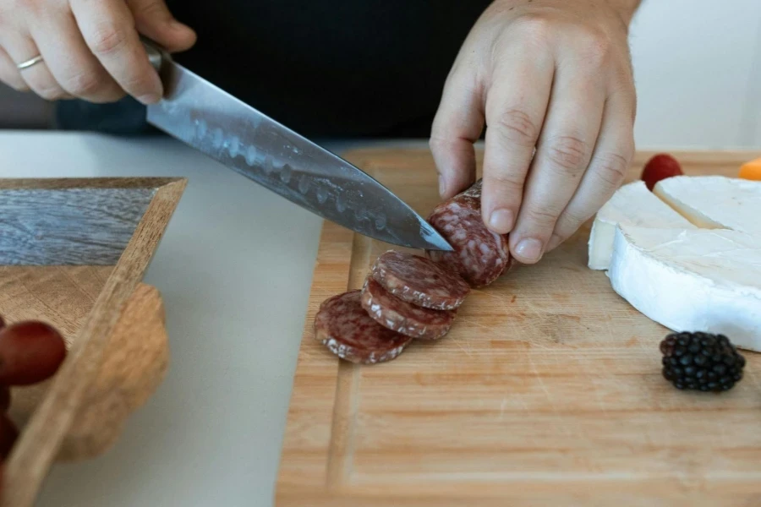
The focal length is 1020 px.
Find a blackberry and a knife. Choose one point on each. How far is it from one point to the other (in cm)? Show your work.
Blackberry: at (701, 362), depth ≈ 42.3 cm
Knife: at (280, 157), depth ≈ 51.8 cm
Difference in the image plane ≈ 20.6 cm
Depth difference = 51.8 - 42.3 = 9.5 cm
Straight-line distance = √(difference in the image plane² + depth difference²) = √(20.6² + 9.5²) = 22.7 cm
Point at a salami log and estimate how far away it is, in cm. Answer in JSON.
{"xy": [469, 239], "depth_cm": 50.0}
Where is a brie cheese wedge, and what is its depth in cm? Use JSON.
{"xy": [628, 215], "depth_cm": 53.2}
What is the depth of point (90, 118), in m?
0.70
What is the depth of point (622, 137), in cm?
47.3
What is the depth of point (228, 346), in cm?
47.9
